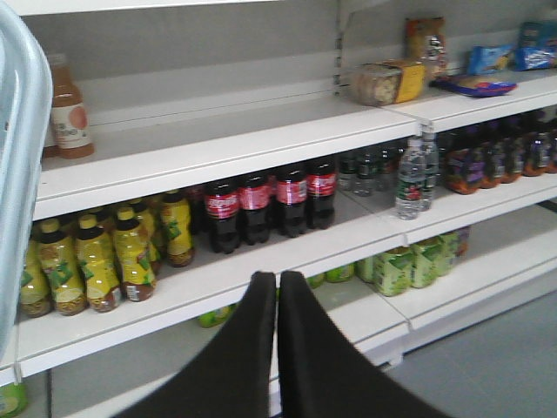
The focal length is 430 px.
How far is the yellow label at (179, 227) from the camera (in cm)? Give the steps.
Real size ≈ 5.2 cm
Opposite edges: (165, 229), (188, 226)
Size in the image = √((188 - 165)² + (229 - 226)²) = 23 px
Depth = focal length · real size / size in the image = 430 · 5.2 / 23 = 97.2 cm
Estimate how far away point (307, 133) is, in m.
0.94
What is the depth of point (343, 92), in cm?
124.8
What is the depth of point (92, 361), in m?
1.08
